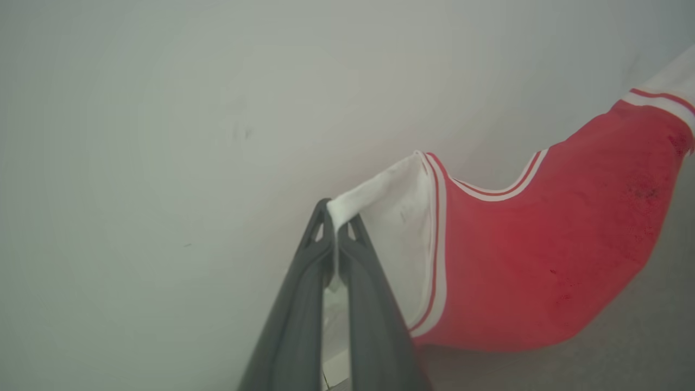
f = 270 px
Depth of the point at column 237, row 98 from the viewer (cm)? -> 26.0 centimeters
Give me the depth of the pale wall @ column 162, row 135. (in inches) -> 10.0 inches
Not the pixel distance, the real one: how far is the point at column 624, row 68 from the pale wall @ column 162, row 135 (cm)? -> 63.6 centimeters
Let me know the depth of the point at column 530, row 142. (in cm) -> 38.5 centimeters
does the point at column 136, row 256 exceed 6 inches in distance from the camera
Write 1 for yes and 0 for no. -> 1
